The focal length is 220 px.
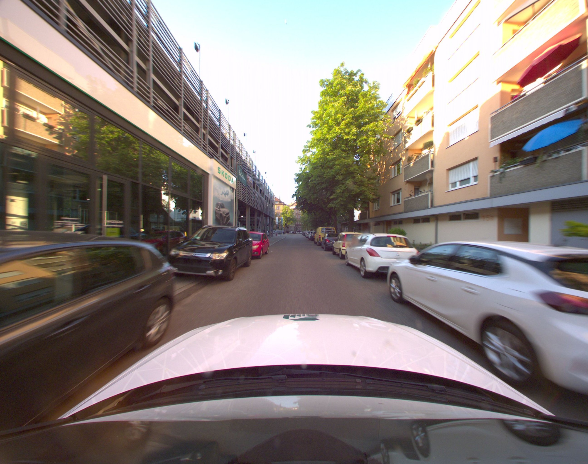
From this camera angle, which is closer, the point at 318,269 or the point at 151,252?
the point at 151,252

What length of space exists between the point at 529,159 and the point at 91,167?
14.8 meters

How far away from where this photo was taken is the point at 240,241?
764cm

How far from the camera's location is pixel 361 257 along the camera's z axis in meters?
7.49

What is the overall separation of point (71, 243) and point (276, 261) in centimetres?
871

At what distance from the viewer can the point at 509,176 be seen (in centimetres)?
947

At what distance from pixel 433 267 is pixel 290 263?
6.93 m

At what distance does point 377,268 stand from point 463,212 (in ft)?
31.5

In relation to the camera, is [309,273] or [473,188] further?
[473,188]

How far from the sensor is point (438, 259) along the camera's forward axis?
145 inches

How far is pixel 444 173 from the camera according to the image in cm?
1425

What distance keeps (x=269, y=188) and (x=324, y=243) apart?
27366 mm

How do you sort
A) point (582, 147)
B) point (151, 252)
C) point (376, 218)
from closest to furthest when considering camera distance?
1. point (151, 252)
2. point (582, 147)
3. point (376, 218)

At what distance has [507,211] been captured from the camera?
1053cm

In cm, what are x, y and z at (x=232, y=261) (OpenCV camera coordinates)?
(-201, 93, 676)

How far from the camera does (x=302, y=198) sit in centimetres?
3650

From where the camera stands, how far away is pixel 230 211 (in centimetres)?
1746

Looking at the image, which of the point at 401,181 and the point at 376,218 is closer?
the point at 401,181

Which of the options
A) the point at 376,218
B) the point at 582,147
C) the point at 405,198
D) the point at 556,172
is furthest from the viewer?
the point at 376,218

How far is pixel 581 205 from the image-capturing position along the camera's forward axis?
7416 millimetres

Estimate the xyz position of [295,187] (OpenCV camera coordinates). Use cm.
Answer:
(-51, -733, 3747)

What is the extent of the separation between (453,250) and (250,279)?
5.29 metres

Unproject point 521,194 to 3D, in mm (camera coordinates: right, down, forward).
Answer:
(8766, -1414, 8635)
